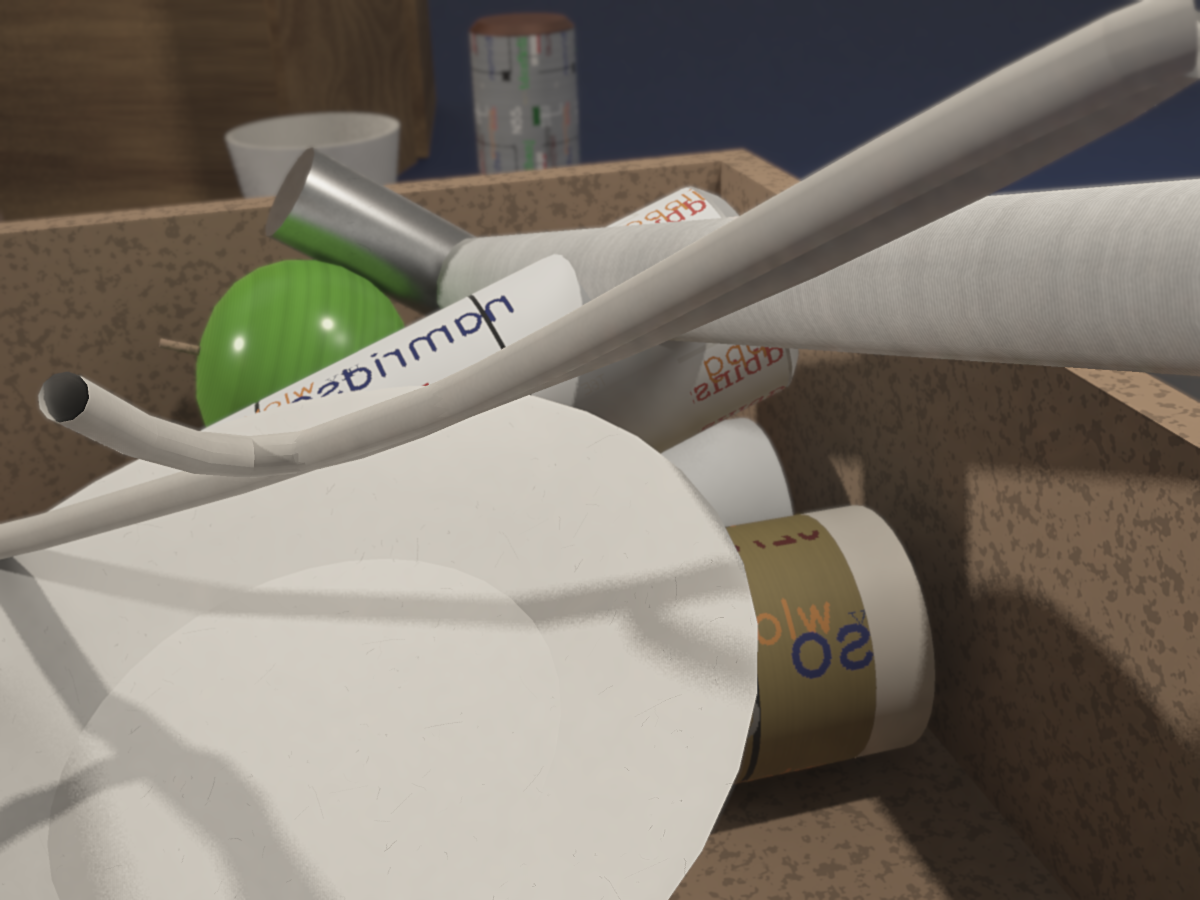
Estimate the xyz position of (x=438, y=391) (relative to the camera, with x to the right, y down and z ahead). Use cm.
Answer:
(-2.3, -0.8, 19.1)

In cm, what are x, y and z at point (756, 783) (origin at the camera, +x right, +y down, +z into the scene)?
(3.9, 8.4, 33.4)

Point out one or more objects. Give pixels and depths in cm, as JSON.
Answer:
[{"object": "hammer", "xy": [890, 299], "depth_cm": 20.3}]

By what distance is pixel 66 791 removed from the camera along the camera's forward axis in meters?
0.24

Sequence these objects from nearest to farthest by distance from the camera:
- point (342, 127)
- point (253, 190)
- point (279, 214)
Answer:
point (279, 214), point (253, 190), point (342, 127)

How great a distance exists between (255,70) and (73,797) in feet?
2.01

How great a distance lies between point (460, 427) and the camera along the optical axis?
0.28 meters

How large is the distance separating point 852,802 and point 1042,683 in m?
0.06

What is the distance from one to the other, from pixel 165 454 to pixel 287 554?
0.260ft

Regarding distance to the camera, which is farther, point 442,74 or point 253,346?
point 442,74

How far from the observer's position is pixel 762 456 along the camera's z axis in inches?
14.72

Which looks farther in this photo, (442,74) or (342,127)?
(442,74)

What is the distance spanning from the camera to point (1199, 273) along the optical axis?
6.07 inches

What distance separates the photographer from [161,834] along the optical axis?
225 mm

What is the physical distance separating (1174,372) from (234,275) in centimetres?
30.8

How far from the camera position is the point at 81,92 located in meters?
0.80

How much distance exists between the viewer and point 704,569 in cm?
22.8

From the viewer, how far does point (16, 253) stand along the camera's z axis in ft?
1.28
